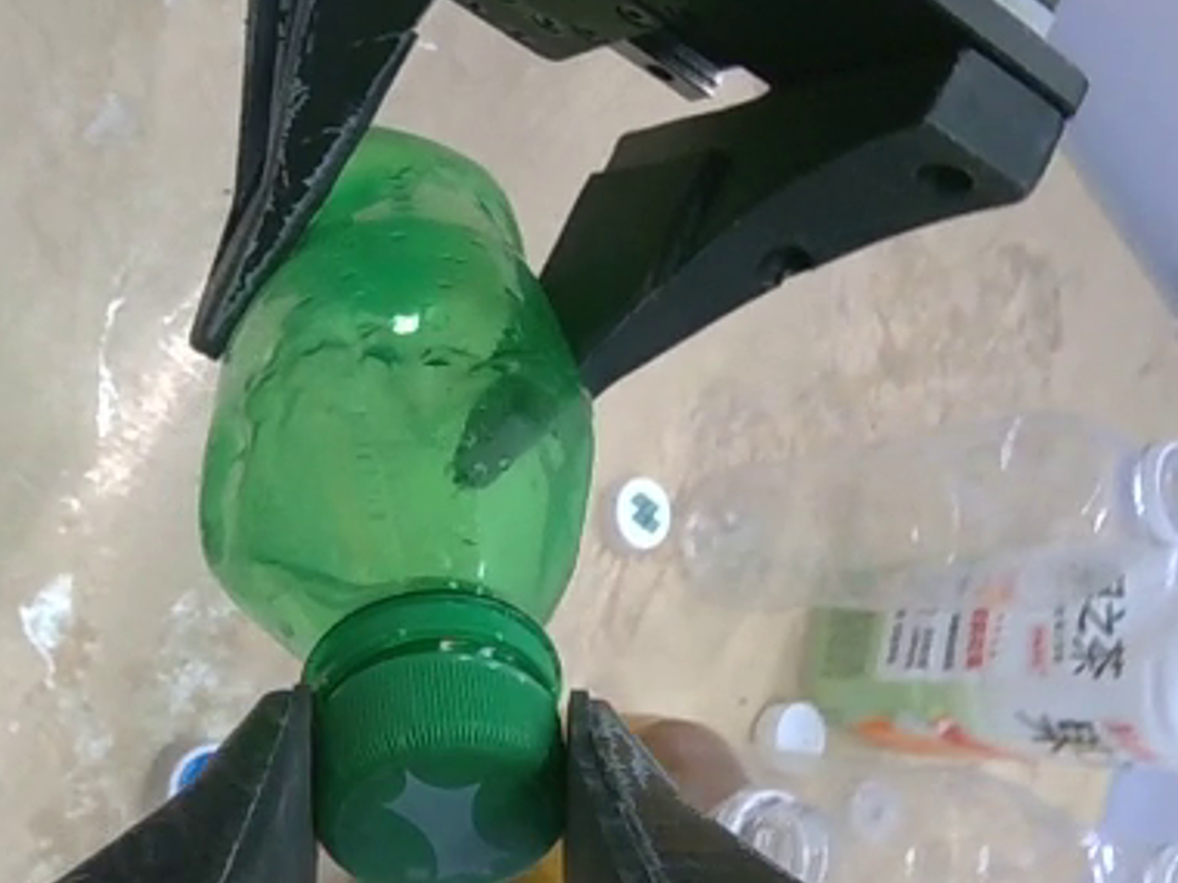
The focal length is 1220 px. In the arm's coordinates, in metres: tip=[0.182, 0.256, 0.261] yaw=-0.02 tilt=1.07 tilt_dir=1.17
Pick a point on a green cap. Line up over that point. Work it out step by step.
Green cap: at (435, 686)
Going straight down, the gripper lands at: (443, 725)
Error right in the image ≈ -0.010 m
Error up in the image ≈ 0.005 m
Image right, in the arm's axes = (cos(yaw), sin(yaw)) = (cos(-0.02), sin(-0.02)) = (1.000, -0.020)
Image up, in the arm's axes = (-sin(yaw), cos(yaw)) = (0.020, 1.000)
Move = error right × image right + error up × image up = -0.010 × (1.000, -0.020) + 0.005 × (0.020, 1.000) = (-0.010, 0.005) m
Goal = tip + move = (0.182, 0.256) + (-0.010, 0.005) = (0.172, 0.261) m
Distance to move = √((-0.010)² + 0.005²) = 0.011 m
Already lined up (within 0.02 m)? 0.011 < 0.02, so yes
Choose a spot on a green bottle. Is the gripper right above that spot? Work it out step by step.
Green bottle: at (401, 450)
Going straight down, the gripper lands at: (443, 725)
Error right in the image ≈ -0.001 m
Error up in the image ≈ 0.035 m
Image right, in the arm's axes = (cos(yaw), sin(yaw)) = (cos(-0.02), sin(-0.02)) = (1.000, -0.020)
Image up, in the arm's axes = (-sin(yaw), cos(yaw)) = (0.020, 1.000)
Move = error right × image right + error up × image up = -0.001 × (1.000, -0.020) + 0.035 × (0.020, 1.000) = (0.000, 0.035) m
Goal = tip + move = (0.182, 0.256) + (0.000, 0.035) = (0.182, 0.291) m
Distance to move = √(0.000² + 0.035²) = 0.035 m
Lined up (within 0.02 m)? 0.035 ≥ 0.02, so no
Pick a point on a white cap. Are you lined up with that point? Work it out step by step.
White cap: at (792, 732)
Going straight down, the gripper lands at: (443, 725)
Error right in the image ≈ 0.340 m
Error up in the image ≈ -0.021 m
Image right, in the arm's axes = (cos(yaw), sin(yaw)) = (cos(-0.02), sin(-0.02)) = (1.000, -0.020)
Image up, in the arm's axes = (-sin(yaw), cos(yaw)) = (0.020, 1.000)
Move = error right × image right + error up × image up = 0.340 × (1.000, -0.020) + (-0.021) × (0.020, 1.000) = (0.340, -0.028) m
Goal = tip + move = (0.182, 0.256) + (0.340, -0.028) = (0.522, 0.228) m
Distance to move = √(0.340² + (-0.028)²) = 0.341 m
Lined up (within 0.02 m)? 0.341 ≥ 0.02, so no
